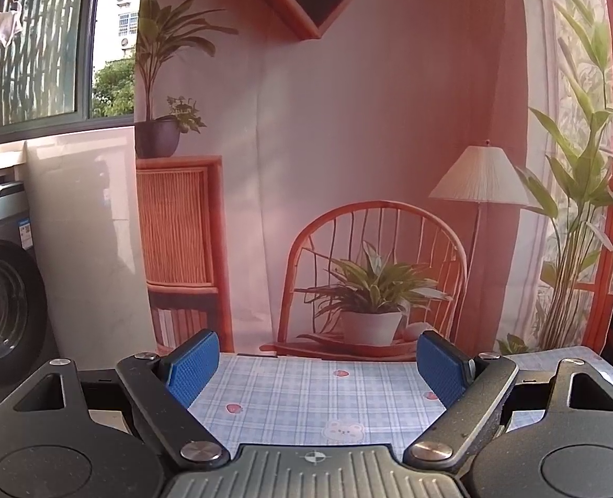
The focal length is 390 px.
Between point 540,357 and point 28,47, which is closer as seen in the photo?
point 540,357

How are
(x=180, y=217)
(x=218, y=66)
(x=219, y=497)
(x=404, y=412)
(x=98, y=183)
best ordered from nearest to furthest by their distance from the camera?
(x=219, y=497) → (x=404, y=412) → (x=218, y=66) → (x=180, y=217) → (x=98, y=183)

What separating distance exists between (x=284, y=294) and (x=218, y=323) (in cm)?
17.7

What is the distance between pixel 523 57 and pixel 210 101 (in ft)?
2.288

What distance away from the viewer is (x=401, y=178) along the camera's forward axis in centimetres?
79.6

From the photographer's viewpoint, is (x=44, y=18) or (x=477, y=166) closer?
(x=477, y=166)

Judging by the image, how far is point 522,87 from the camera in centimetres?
72.1

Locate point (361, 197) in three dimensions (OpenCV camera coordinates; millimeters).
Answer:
(114, -108, 813)

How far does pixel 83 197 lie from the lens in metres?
1.232

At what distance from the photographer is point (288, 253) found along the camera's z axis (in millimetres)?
855

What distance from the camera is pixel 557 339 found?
35.55 inches

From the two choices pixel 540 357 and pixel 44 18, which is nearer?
pixel 540 357

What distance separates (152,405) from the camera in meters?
0.075

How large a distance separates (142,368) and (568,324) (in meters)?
1.114

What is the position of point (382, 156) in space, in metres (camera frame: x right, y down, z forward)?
(0.155, -0.191, 0.785)

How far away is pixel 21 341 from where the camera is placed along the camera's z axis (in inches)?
43.86

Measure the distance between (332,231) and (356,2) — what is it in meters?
0.497

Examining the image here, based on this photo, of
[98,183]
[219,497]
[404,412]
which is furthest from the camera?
[98,183]

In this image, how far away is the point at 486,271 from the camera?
2.804ft

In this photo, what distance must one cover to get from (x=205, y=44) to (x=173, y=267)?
19.84 inches

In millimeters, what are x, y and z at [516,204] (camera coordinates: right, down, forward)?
(479, -100, 802)

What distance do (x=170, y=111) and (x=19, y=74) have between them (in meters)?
1.309

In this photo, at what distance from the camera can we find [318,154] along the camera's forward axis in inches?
31.08
